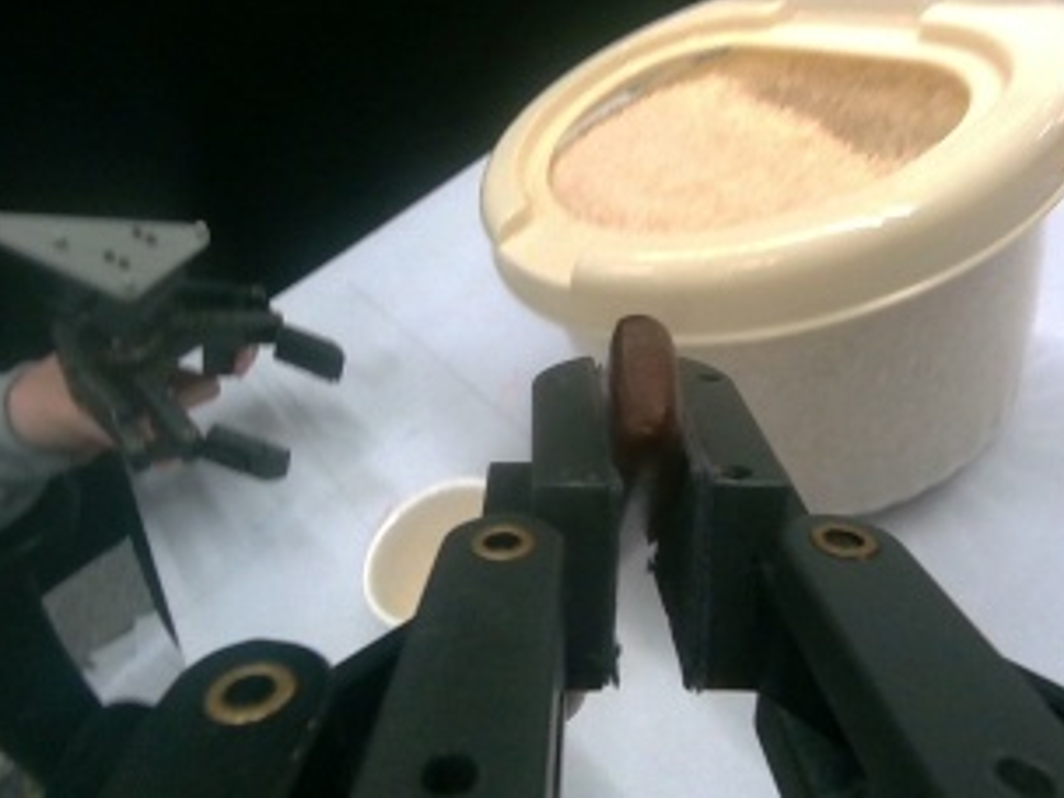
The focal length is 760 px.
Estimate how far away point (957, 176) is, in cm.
19.1
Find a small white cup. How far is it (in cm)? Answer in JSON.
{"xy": [442, 505], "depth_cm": 29.5}
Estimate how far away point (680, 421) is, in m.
0.090
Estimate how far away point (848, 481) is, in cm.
26.1
